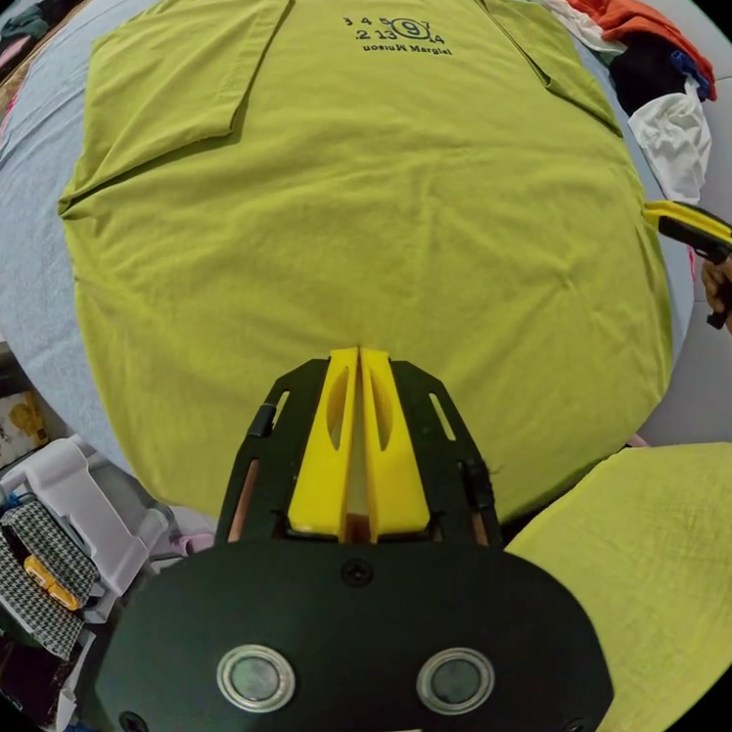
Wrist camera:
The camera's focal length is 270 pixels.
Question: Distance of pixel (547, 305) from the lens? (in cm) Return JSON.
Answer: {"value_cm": 23.5}

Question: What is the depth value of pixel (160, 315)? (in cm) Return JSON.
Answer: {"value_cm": 17.3}

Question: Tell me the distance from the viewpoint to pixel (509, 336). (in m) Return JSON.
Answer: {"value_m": 0.231}

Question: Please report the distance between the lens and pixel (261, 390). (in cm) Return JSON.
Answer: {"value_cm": 19.8}

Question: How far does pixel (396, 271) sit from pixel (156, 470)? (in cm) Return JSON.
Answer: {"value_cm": 26.6}

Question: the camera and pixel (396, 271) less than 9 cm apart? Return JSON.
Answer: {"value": false}

